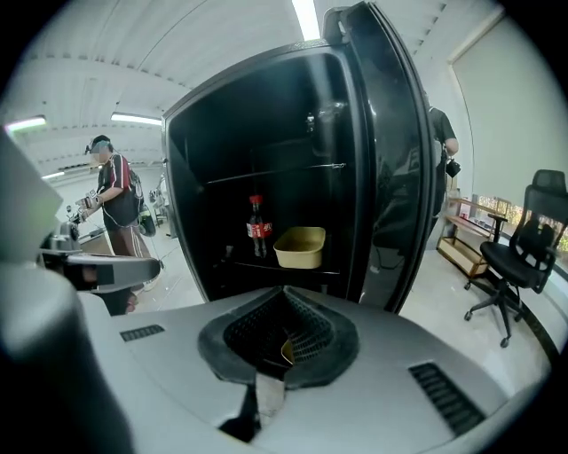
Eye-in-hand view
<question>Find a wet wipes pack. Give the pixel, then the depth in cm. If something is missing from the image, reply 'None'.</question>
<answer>None</answer>
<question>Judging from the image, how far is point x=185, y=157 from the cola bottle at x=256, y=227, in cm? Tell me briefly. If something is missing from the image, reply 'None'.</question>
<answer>Straight line: 21.7 cm.</answer>
